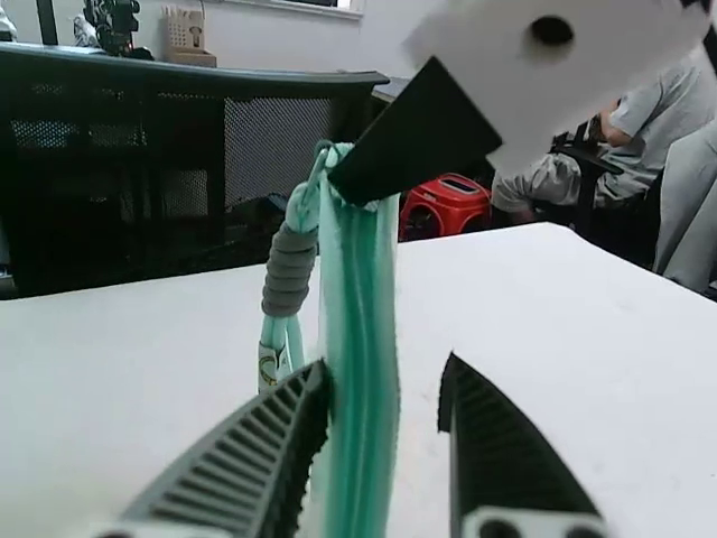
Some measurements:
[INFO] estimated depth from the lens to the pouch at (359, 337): 126 mm.
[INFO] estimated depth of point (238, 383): 384 mm.
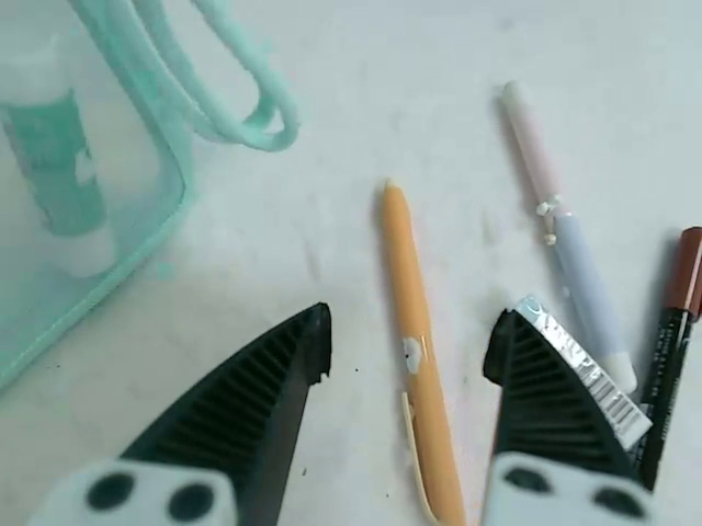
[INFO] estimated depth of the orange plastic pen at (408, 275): 200 mm.
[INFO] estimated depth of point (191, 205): 211 mm.
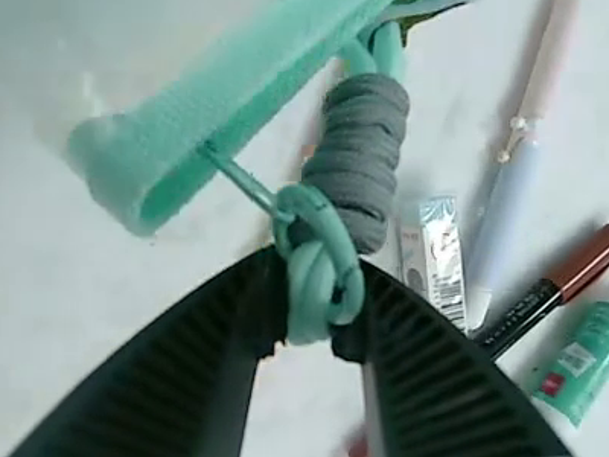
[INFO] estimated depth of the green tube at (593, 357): 272 mm.
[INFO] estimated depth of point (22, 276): 208 mm.
